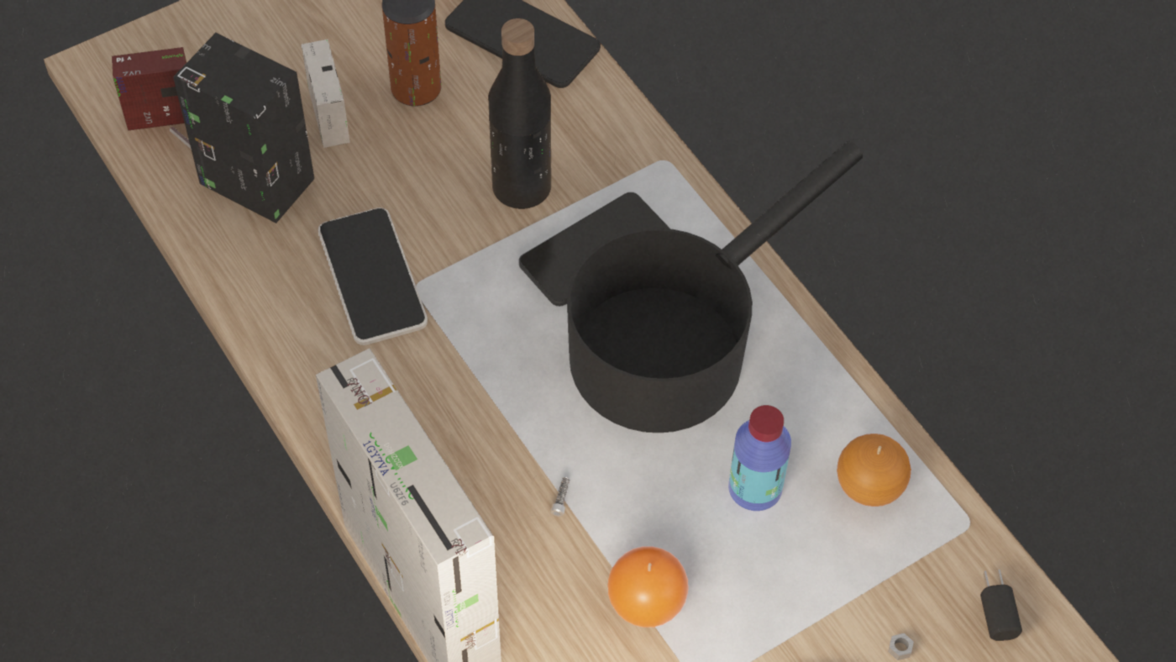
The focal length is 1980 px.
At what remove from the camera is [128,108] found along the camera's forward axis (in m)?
2.01

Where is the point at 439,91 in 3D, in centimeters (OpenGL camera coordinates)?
(-15.5, 24.9, -206.1)

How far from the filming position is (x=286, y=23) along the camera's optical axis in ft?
6.95

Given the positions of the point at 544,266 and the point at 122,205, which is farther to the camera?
the point at 122,205

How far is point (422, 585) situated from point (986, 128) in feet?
6.29

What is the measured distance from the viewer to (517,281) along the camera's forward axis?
76.19 inches

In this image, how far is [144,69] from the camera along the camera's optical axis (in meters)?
1.97

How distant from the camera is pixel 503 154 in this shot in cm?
191.9

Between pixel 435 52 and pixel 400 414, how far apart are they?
574 millimetres

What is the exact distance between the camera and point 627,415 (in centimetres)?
182.4

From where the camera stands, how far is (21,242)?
308.5 centimetres

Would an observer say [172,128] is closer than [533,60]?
No

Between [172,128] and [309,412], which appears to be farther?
[172,128]

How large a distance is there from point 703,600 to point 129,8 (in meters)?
2.00

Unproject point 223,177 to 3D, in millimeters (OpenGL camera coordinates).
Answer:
(-362, 152, -1959)

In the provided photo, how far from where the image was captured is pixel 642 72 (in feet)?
10.80

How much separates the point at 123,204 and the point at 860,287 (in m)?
1.17

